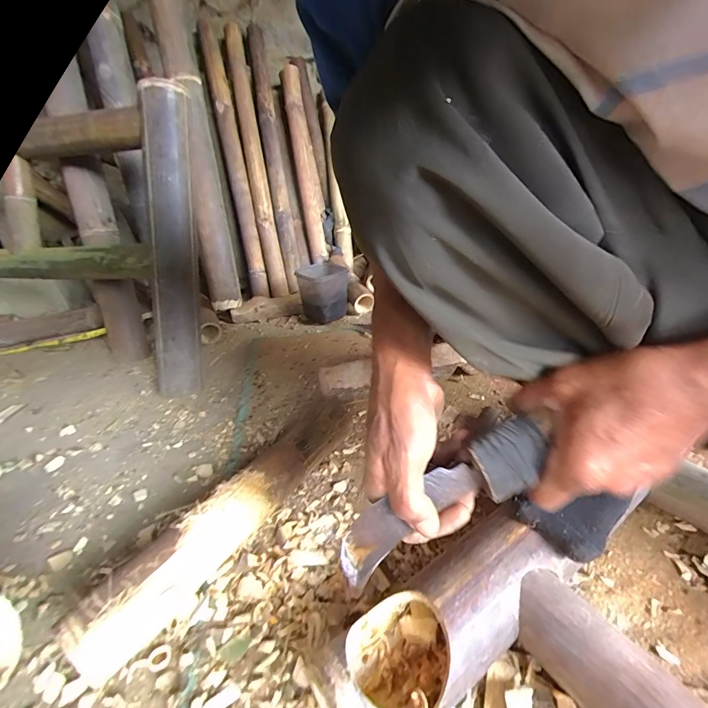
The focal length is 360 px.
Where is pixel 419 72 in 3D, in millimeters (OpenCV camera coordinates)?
(27, -115, 147)

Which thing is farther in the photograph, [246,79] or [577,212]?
[246,79]

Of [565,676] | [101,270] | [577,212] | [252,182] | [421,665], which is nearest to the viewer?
[577,212]

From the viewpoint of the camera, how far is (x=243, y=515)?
38.2cm

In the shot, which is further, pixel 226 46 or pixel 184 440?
pixel 226 46

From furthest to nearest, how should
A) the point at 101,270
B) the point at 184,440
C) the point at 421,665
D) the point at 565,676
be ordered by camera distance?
the point at 101,270, the point at 184,440, the point at 421,665, the point at 565,676

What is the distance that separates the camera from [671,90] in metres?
0.133

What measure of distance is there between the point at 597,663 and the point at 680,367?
8.06 inches

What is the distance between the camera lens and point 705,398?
0.203 metres

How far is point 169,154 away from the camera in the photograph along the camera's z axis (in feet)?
1.821

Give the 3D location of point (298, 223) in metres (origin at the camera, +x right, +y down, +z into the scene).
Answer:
(-0.169, -0.397, 1.099)

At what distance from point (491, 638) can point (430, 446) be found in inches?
5.95

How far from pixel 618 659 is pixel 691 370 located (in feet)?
0.655

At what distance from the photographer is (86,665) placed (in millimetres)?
274

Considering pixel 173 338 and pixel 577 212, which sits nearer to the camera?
pixel 577 212

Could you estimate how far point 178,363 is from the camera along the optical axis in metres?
0.626

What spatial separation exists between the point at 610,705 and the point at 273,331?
795 millimetres

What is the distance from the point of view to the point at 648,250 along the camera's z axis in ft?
0.645

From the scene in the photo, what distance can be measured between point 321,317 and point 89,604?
0.678 meters

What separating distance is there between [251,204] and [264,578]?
3.209 feet

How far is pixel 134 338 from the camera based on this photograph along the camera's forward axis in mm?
758

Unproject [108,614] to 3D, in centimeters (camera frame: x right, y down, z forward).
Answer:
(-19.7, 21.0, 29.0)

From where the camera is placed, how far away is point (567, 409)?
9.78 inches
